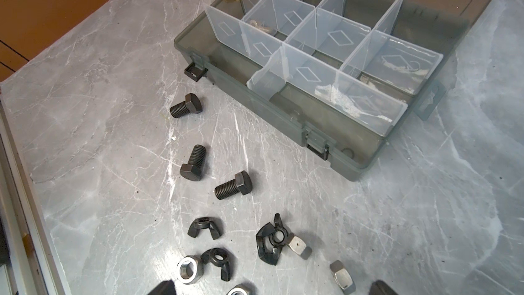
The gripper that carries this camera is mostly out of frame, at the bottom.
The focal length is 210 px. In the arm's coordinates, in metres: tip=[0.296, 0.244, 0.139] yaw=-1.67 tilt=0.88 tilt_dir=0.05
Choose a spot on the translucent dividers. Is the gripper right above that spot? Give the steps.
Translucent dividers: at (305, 74)
Where the gripper would land: (291, 277)
Offset right in the image ≈ 0.029 m
Offset up in the image ≈ 0.204 m
Image right, in the arm's axes = (cos(yaw), sin(yaw)) = (cos(-1.67), sin(-1.67)) = (-0.099, -0.995)
Image up, in the arm's axes = (-sin(yaw), cos(yaw)) = (0.995, -0.099)
Move = offset right · image right + offset up · image up = 0.029 · (-0.099, -0.995) + 0.204 · (0.995, -0.099) = (0.200, -0.049) m
Goal = tip + move = (0.296, 0.244) + (0.200, -0.049) = (0.496, 0.195) m
Length of the move = √(0.200² + (-0.049)²) = 0.206 m
Lined up (within 0.02 m)? 0.206 ≥ 0.02, so no
